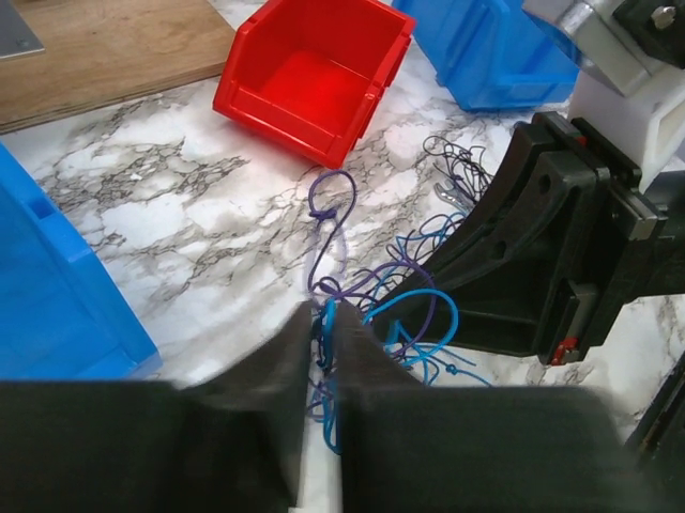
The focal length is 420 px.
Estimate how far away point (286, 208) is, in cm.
35.2
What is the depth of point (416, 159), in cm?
42.7
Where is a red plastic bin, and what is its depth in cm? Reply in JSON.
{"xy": [313, 64], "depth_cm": 44.7}
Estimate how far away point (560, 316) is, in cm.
18.1
